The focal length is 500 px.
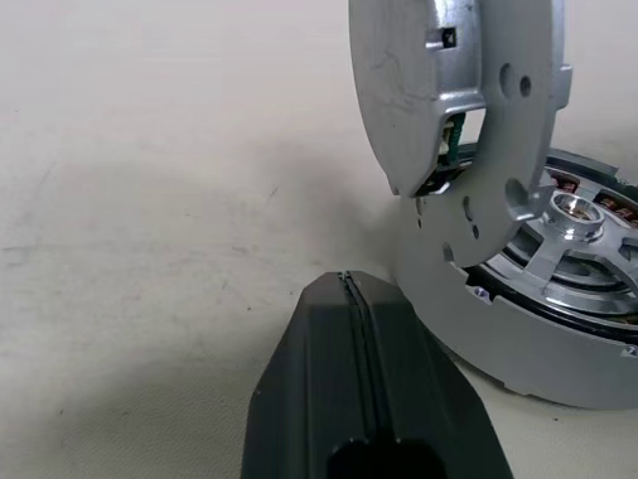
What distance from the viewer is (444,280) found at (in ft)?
0.406

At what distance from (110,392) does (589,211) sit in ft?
0.430

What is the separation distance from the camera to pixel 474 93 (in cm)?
9.3

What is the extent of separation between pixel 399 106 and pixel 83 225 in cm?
10.6

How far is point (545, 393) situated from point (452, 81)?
3.13 inches

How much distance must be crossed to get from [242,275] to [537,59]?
0.314 feet

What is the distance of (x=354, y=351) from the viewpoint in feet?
0.225

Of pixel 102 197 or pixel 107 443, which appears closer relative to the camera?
pixel 107 443

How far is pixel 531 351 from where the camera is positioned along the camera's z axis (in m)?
0.117

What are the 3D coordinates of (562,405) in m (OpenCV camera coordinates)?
(0.062, 0.042, 0.125)

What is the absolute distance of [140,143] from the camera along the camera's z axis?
0.635 ft

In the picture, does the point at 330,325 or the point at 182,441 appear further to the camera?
the point at 182,441

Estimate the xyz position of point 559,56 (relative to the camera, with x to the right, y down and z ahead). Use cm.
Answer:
(3.7, -2.8, 7.8)

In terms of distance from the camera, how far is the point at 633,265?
127 millimetres

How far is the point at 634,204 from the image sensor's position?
0.496 feet

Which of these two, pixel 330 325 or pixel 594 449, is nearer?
pixel 330 325

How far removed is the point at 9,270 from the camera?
0.135m

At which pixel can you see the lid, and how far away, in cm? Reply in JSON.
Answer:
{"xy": [416, 56], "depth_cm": 9.4}
